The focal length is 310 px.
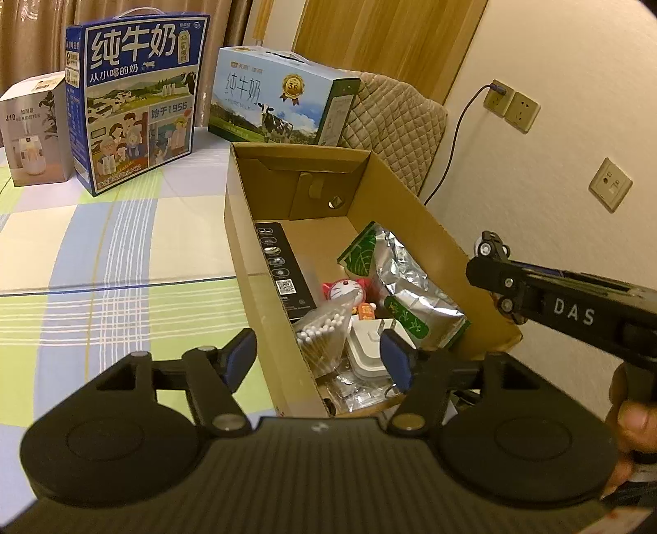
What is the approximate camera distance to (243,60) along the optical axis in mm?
492

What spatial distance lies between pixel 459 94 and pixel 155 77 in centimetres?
81.4

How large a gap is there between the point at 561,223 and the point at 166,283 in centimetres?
78.3

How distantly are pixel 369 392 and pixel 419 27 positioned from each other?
83.5cm

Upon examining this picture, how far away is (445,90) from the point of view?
782mm

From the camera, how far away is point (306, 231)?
1.537ft

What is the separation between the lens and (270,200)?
1.429 ft

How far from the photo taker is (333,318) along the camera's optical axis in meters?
0.25

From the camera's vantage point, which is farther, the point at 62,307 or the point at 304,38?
the point at 304,38

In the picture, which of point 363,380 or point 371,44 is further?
point 371,44

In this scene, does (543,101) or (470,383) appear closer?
(470,383)

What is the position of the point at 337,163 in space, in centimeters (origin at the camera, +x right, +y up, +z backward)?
(2.6, 13.9, -42.8)

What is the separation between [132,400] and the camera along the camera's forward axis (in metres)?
0.06

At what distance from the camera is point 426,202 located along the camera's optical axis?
0.95 m

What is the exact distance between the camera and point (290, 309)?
260mm

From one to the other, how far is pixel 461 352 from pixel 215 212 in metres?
0.39

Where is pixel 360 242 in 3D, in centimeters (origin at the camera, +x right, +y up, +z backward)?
(5.5, 2.3, -40.8)

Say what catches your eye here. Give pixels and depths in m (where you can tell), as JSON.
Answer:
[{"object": "red cat toy", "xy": [343, 290]}, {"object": "white plug", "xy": [370, 345], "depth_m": 0.284}, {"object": "checked bedsheet", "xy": [103, 255], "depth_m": 0.335}, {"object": "white box", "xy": [33, 127]}, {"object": "long black box", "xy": [283, 271], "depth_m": 0.289}, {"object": "open cardboard box", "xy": [242, 230]}]
